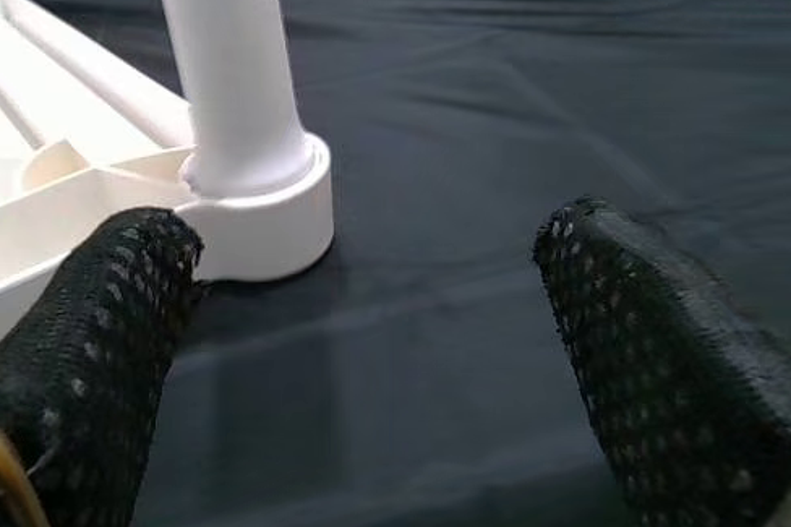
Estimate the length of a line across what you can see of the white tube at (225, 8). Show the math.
True size ~ 3.3 cm
Opposite edges: (167, 18), (277, 0)
Size in the image = sqrt((277 - 167)**2 + (18 - 0)**2) = 111 px
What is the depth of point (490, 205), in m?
0.253
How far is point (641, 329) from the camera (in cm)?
7.2
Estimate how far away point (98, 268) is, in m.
0.076
